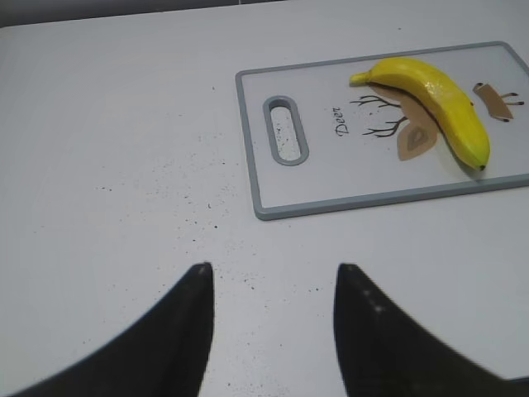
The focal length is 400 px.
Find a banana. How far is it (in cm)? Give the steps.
Location: (414, 76)
Opposite edges: (376, 64), (488, 141)
Span in the image = √((488 - 376)² + (141 - 64)²) = 136 px
True span ≈ 15.1 cm
Distance = focal length × true span / span in the image = 400 × 15.1 / 136 = 44.4 cm
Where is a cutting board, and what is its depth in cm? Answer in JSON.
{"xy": [331, 145], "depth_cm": 43.0}
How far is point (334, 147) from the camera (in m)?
0.428
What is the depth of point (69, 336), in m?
0.327
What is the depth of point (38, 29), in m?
0.593
